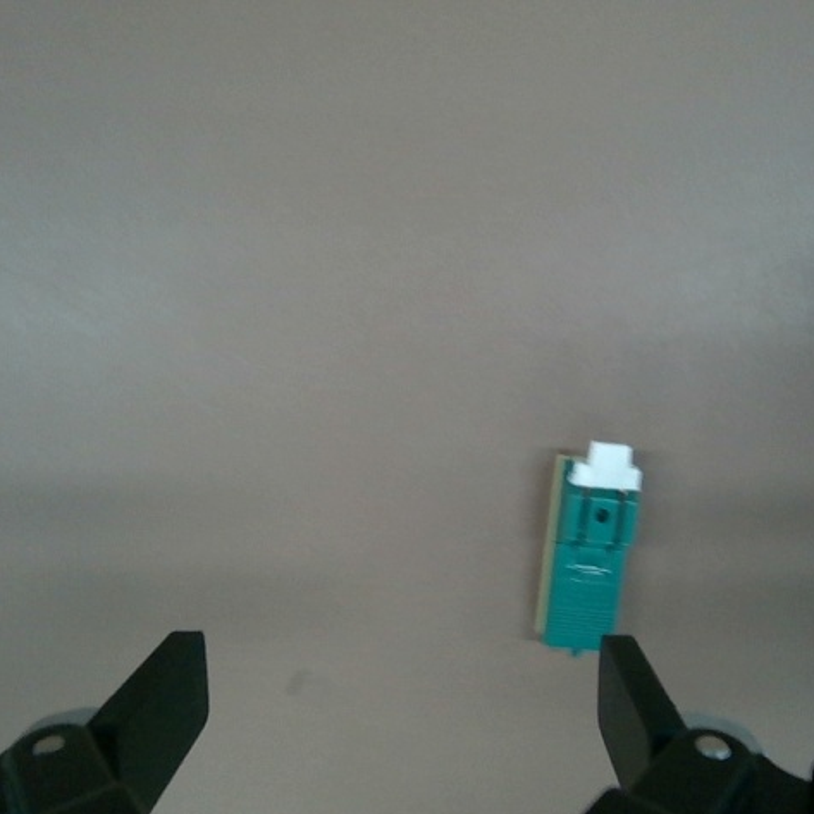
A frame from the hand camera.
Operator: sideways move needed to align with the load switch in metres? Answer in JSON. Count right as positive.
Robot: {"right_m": 0.101}
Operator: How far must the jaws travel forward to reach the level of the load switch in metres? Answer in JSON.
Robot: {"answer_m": 0.245}
